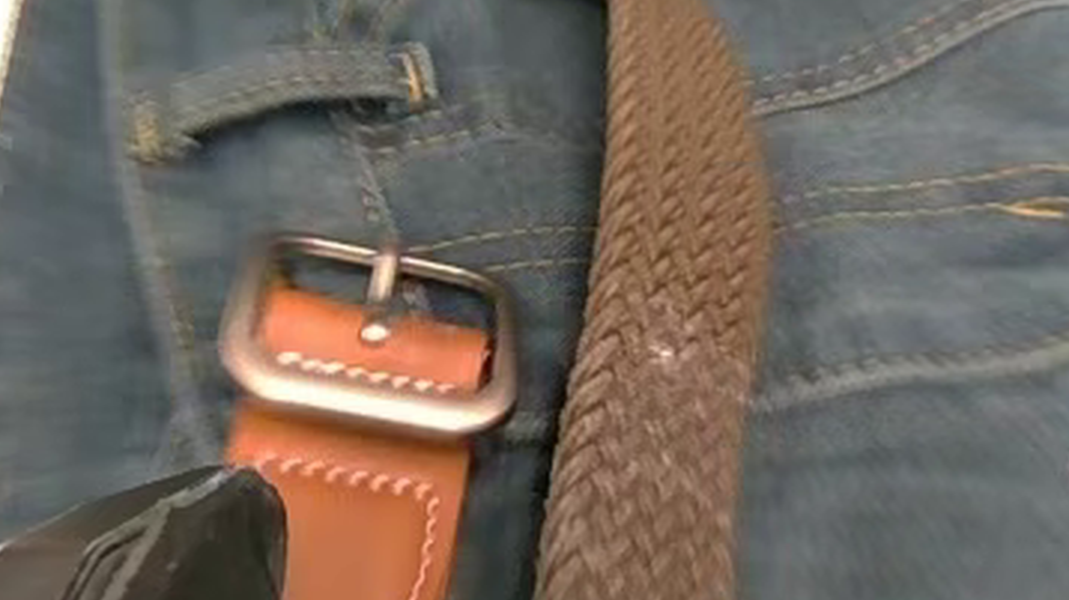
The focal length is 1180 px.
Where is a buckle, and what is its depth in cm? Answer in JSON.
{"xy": [368, 332], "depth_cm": 14.8}
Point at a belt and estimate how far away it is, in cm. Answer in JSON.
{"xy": [649, 219], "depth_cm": 15.3}
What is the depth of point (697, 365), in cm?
14.4
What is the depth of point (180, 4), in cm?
20.4
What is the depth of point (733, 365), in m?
0.148
